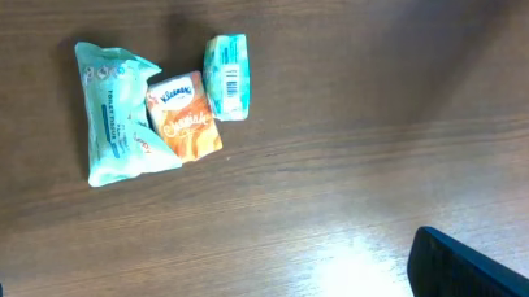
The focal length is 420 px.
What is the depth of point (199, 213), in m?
0.41
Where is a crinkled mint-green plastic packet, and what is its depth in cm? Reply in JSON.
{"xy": [131, 153], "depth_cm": 35.6}
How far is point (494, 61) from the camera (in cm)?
47.9
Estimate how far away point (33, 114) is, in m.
0.38
